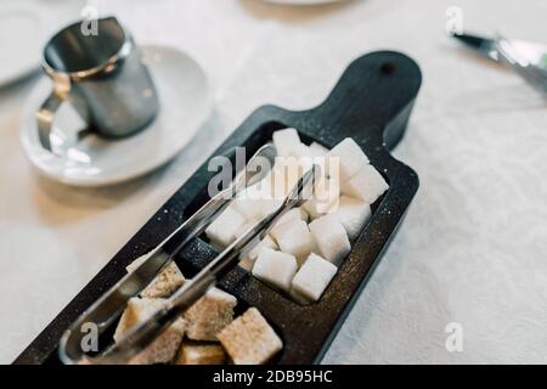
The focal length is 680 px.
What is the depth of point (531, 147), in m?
0.334
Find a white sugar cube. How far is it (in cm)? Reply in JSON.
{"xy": [331, 238], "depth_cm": 26.8}
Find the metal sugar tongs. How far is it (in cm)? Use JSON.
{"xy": [163, 258], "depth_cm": 26.3}
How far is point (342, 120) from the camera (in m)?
0.315
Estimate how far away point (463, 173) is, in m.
0.327
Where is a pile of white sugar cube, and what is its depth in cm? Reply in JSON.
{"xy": [310, 223], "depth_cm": 28.3}
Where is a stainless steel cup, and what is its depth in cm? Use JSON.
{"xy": [97, 80], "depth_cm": 31.5}
